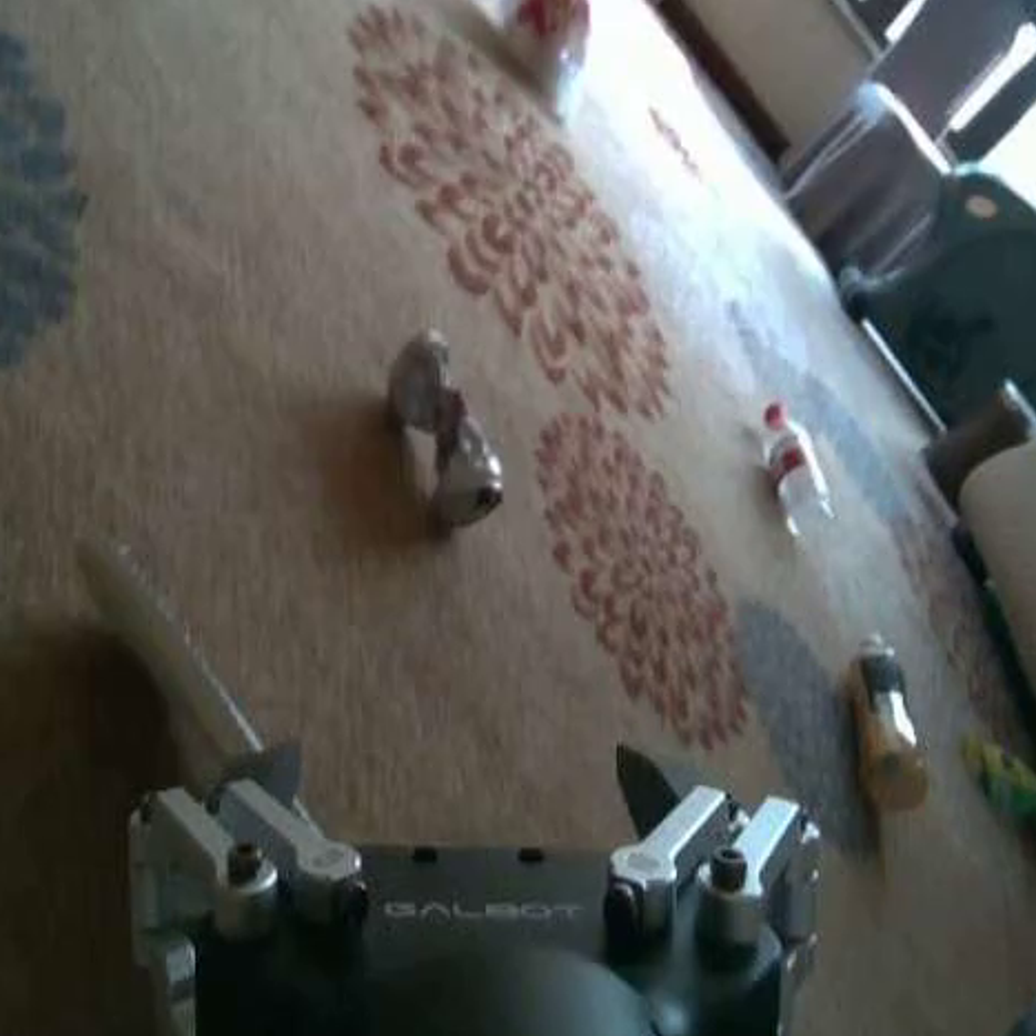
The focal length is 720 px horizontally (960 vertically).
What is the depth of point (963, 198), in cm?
235.4
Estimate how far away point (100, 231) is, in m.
0.470
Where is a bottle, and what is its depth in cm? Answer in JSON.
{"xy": [793, 462], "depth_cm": 108.1}
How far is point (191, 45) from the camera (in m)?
0.642
